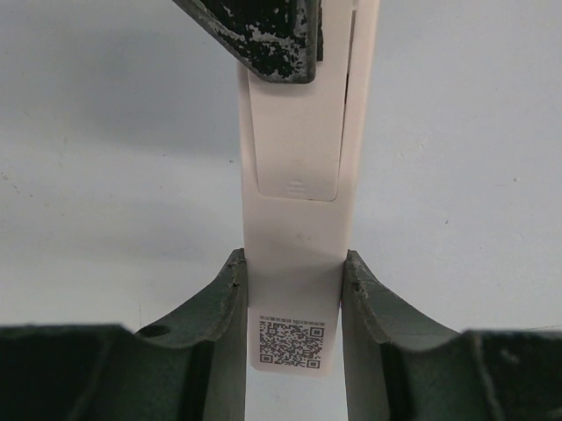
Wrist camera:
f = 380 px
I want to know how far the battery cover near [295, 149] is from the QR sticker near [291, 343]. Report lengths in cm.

approx. 7.9 cm

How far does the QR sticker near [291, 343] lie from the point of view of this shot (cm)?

approx. 14.7 cm

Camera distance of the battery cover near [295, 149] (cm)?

approx. 10.9 cm

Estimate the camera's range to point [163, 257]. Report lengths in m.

approx. 0.288 m

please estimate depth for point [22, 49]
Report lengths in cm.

approx. 28.2 cm

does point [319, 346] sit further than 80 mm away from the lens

yes

